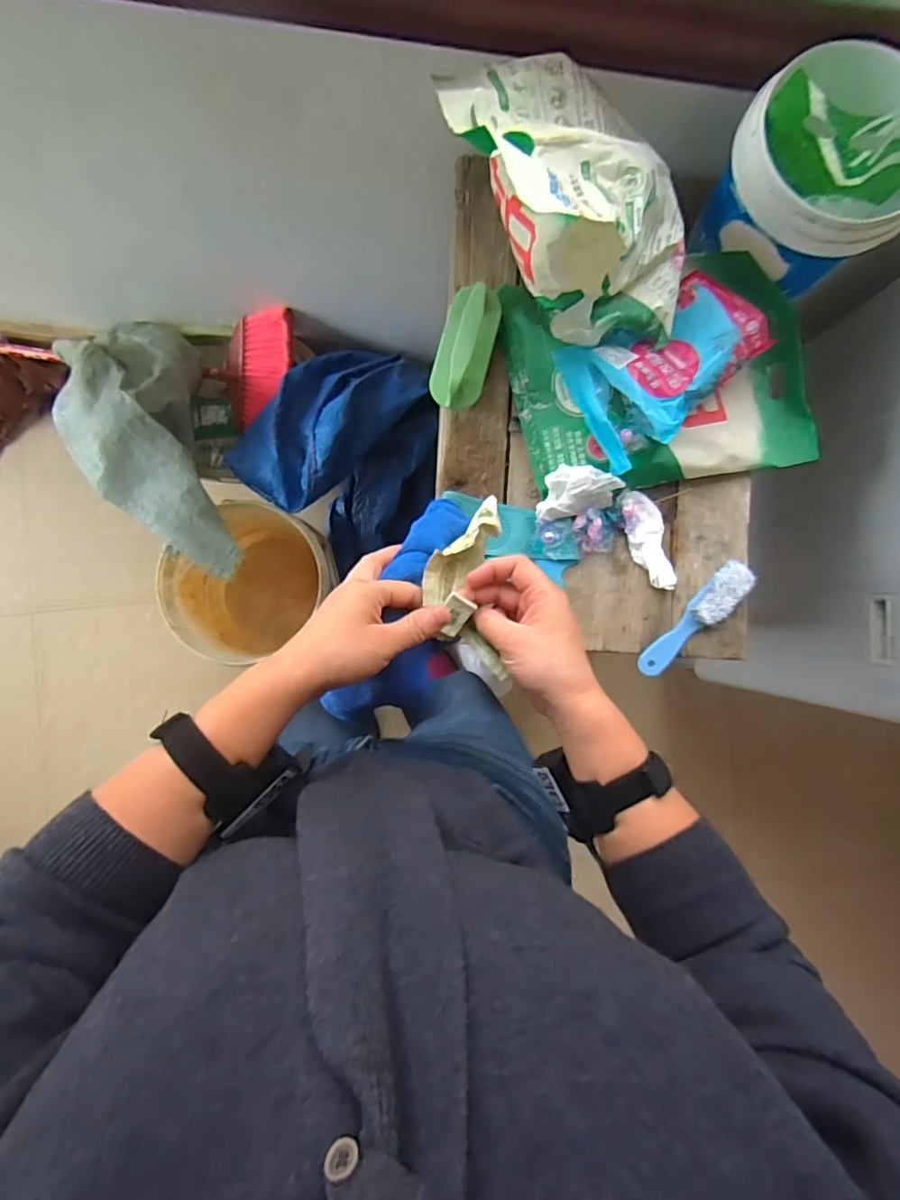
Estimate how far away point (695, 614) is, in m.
0.643
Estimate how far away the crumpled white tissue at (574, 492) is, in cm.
63.1
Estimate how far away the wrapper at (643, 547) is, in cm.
66.0
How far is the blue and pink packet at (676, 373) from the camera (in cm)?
60.8
